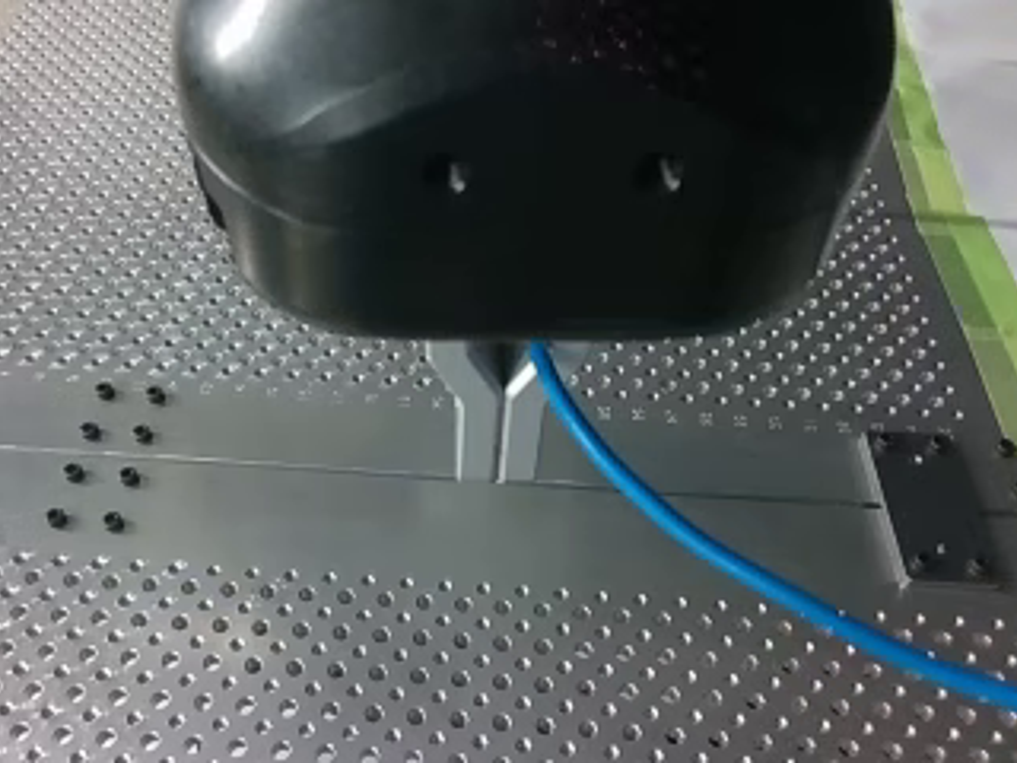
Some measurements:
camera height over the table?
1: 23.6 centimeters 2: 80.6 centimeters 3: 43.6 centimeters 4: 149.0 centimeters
3
